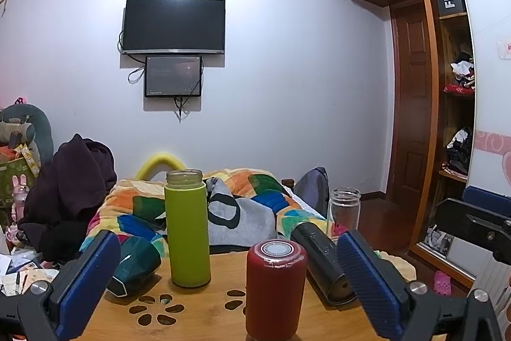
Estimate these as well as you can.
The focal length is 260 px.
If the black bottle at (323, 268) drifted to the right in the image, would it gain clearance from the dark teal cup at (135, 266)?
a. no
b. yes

b

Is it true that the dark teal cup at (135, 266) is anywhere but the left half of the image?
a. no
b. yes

a

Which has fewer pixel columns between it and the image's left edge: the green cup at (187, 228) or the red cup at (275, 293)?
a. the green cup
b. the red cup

a

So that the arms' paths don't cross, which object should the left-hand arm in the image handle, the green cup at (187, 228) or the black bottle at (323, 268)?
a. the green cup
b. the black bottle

a

